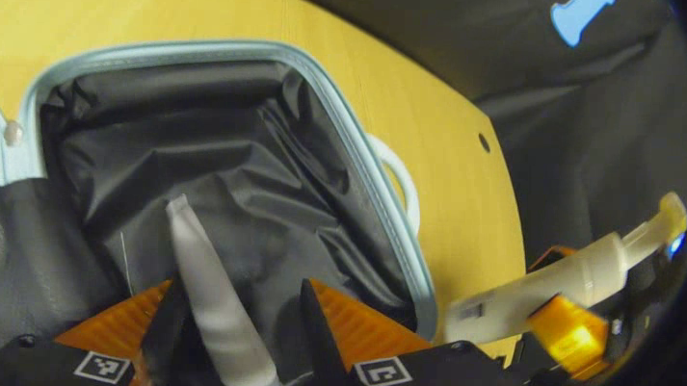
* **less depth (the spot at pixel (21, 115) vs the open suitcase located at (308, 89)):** The spot at pixel (21, 115).
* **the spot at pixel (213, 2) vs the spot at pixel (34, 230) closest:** The spot at pixel (34, 230).
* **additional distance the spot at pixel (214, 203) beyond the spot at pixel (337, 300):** 8 cm.
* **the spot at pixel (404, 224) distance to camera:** 26 cm.
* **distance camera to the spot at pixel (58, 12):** 16 cm.
